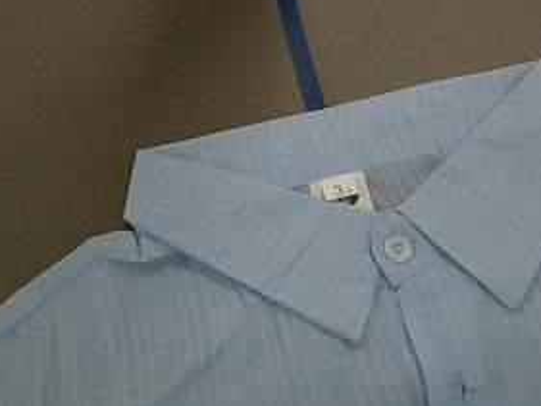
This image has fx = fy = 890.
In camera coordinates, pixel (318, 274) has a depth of 15 in.
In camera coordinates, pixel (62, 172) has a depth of 17 in.
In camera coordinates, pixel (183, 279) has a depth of 16 in.
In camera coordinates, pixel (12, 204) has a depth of 17 in.
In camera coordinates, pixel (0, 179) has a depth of 17 in.
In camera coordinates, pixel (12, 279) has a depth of 16 in.
